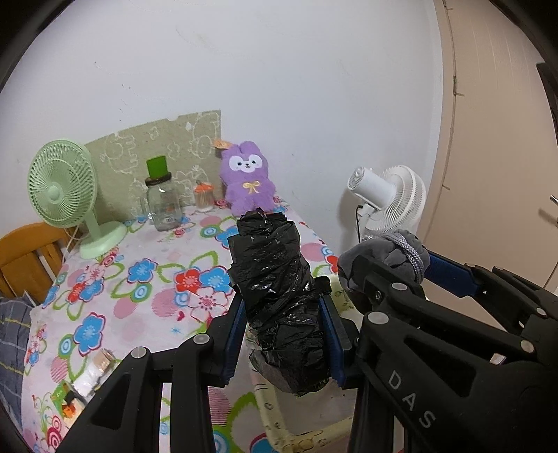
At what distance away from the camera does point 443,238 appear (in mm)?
916

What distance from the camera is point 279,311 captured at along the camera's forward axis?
4.09 inches

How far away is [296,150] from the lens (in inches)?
26.04

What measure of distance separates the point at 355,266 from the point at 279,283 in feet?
0.15

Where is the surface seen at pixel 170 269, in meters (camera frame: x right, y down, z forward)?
(-0.218, 0.050, 0.381)

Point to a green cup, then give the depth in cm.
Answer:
(157, 167), 42.3 cm

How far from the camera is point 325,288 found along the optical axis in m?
0.12

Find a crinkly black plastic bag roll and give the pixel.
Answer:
(275, 289)

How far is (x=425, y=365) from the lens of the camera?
0.128ft

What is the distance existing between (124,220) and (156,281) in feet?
1.23

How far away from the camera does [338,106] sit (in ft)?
2.01

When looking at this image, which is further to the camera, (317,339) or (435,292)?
(435,292)

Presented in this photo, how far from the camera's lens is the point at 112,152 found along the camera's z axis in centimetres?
43.8

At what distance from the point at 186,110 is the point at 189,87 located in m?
0.07

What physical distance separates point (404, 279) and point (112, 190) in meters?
0.73

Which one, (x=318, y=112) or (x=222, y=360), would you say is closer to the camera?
(x=222, y=360)

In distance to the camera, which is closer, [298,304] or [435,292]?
[298,304]

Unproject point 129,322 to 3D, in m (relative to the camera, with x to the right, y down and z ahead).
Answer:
(-0.248, 0.129, 0.269)

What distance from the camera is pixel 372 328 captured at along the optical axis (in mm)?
56
